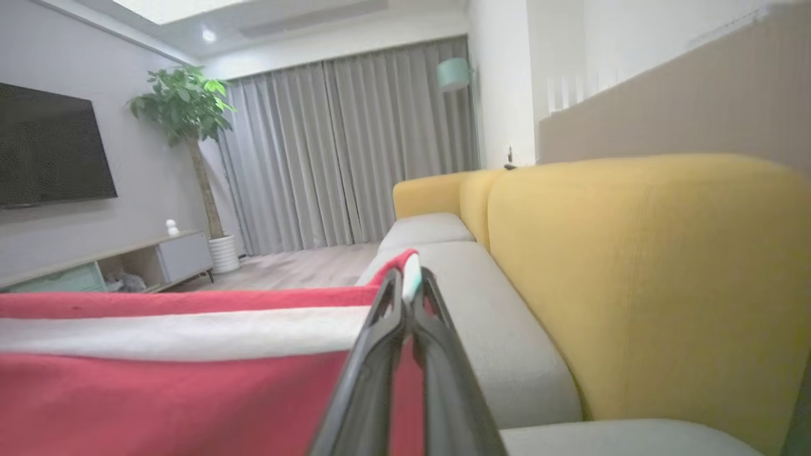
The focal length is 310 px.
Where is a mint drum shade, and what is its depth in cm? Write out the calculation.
Location: (452, 70)
Opposite edges: (438, 77), (469, 70)
Size in pixels = sqrt((469 - 438)**2 + (77 - 70)**2) = 32 px
Physical size ~ 28.4 cm
Distance from the camera = focal length * physical size / size in pixels = 310 * 28.4 / 32 = 275.1 cm
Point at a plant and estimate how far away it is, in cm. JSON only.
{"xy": [184, 105], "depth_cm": 265.7}
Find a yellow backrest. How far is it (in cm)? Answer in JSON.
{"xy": [651, 247], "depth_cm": 42.5}
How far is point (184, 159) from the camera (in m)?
3.09
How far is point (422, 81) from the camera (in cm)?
333.0
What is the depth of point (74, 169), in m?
2.01
